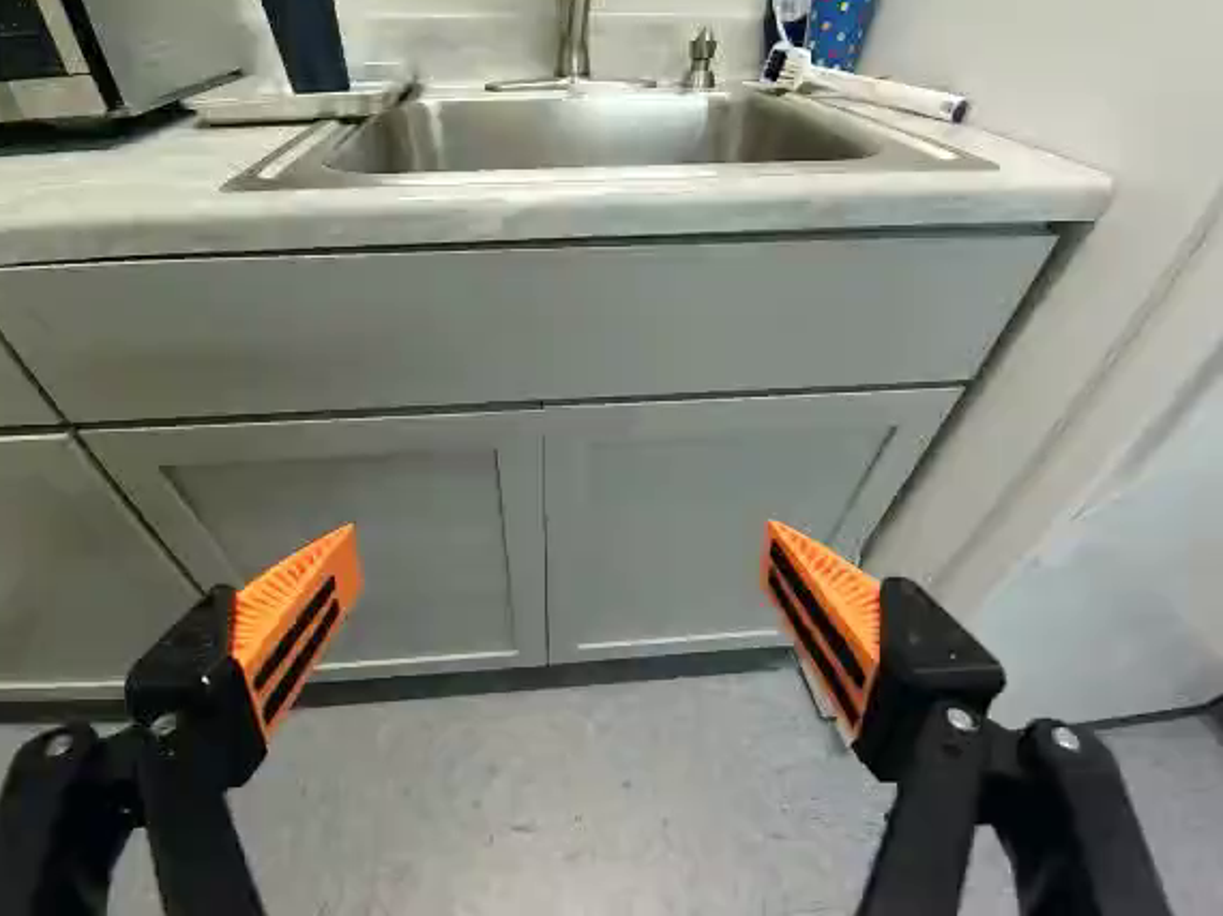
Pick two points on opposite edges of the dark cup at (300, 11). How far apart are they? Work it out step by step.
Real size ≈ 7.6 cm
Edge pixels: (268, 19), (333, 5)
Apparent size = √((333 - 268)² + (19 - 5)²) = 66 px
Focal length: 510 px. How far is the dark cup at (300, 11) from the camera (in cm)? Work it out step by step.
Depth = focal length × real size / apparent size = 510 × 7.6 / 66 = 58.7 cm
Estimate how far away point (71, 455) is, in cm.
49.9
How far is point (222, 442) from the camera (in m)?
0.505
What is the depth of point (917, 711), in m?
0.109
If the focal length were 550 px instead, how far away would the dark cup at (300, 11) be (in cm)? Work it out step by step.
Depth = focal length × real size / apparent size = 550 × 7.6 / 66 = 63.3 cm
